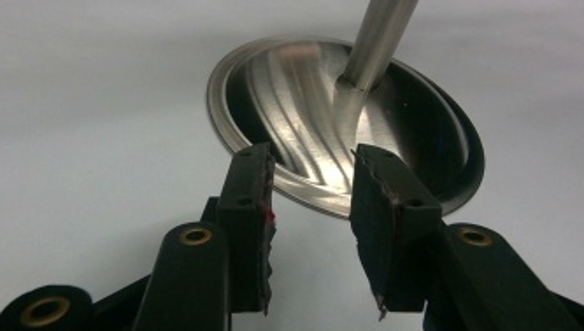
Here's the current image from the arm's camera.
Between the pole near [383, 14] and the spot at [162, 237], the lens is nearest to the spot at [162, 237].
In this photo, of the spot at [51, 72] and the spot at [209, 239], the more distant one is the spot at [51, 72].
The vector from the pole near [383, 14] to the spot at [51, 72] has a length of 15.6 cm.
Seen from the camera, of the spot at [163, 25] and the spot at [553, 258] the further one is the spot at [163, 25].
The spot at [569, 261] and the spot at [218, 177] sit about 15.4 cm from each other.
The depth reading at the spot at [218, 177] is 15.5 cm.
